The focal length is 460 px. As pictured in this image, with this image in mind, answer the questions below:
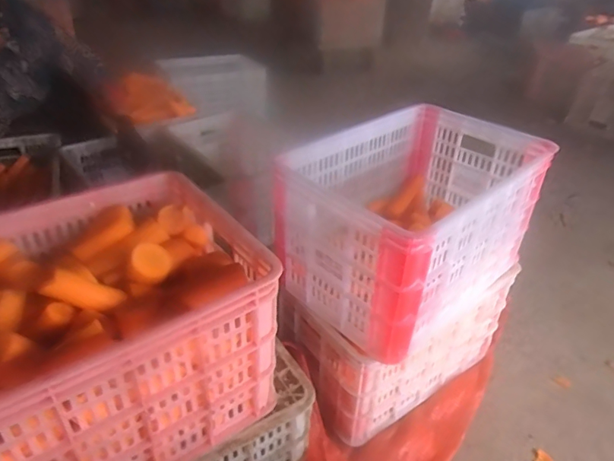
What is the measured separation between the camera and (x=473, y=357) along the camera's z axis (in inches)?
44.04

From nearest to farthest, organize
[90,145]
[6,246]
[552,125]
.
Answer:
[6,246] < [90,145] < [552,125]

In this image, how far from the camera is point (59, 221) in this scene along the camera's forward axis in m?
0.710

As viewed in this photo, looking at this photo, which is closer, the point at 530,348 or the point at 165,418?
the point at 165,418

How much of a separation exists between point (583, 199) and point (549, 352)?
0.928m

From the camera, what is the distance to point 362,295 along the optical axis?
78.8 centimetres

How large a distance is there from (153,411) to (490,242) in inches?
25.54

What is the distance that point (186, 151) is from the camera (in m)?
1.619

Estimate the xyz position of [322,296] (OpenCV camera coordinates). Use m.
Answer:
(0.030, 0.125, 0.874)

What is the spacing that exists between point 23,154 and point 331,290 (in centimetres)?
117.2

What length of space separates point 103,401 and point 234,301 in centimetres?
17.6

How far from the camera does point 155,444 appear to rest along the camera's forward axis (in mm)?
590

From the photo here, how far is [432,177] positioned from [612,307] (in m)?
0.711

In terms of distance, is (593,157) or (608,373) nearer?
(608,373)

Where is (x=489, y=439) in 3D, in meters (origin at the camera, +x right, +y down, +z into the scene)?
(0.394, 0.450, 0.993)

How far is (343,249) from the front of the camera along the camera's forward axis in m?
0.775

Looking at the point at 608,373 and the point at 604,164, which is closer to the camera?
the point at 608,373

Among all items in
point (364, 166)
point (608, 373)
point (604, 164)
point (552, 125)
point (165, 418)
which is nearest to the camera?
point (165, 418)

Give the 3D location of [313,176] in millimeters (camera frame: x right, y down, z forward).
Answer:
(13, -108, 932)

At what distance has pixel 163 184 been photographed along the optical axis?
0.762 meters

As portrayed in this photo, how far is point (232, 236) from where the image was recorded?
660 mm

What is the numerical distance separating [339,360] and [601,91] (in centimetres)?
206.0

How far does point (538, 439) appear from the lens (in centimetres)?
100.8
